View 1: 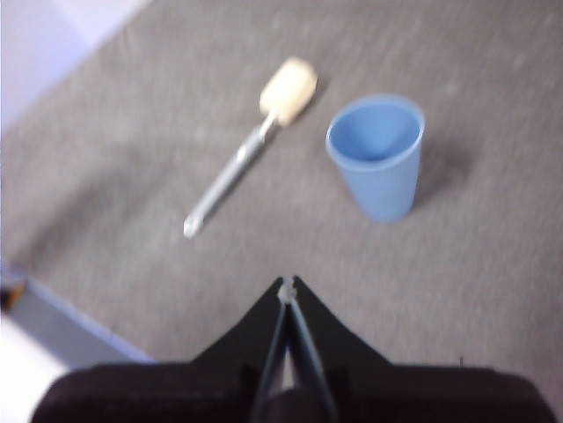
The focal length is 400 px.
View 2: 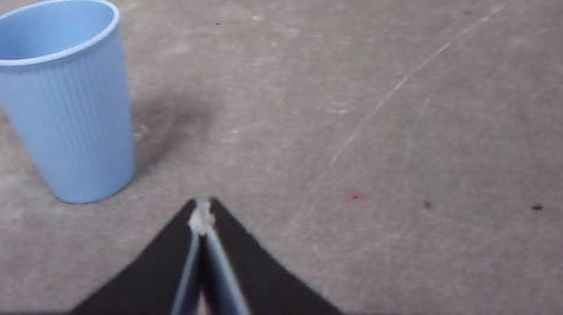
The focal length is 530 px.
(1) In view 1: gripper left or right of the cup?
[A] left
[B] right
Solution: A
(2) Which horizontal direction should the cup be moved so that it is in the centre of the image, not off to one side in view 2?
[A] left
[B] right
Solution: B
